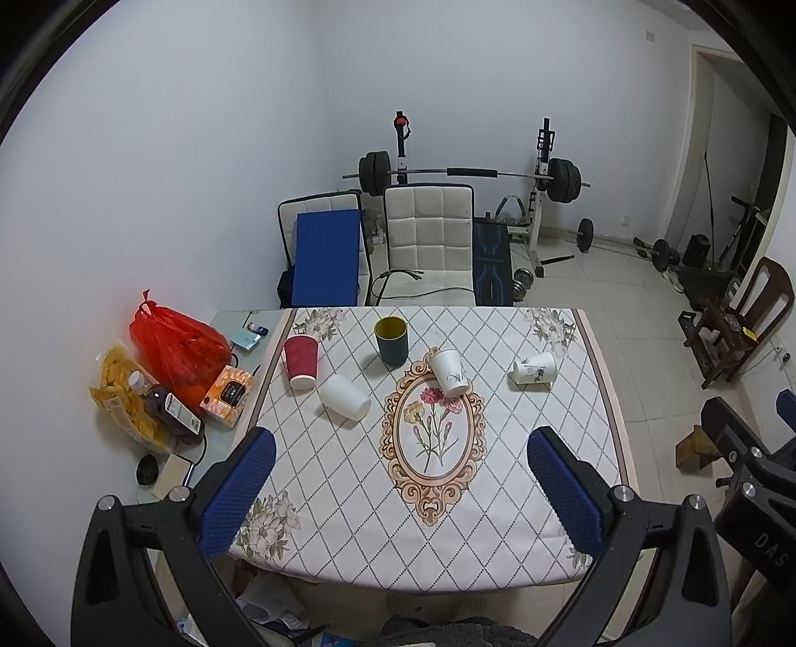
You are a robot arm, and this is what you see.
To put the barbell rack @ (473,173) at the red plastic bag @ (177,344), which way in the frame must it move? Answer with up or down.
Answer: Down.
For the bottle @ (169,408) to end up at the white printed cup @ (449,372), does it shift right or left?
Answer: Right.
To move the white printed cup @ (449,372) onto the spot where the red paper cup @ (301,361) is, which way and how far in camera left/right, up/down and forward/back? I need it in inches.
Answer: Left: 13.5in, up: 0.7in and forward: 1.9in.
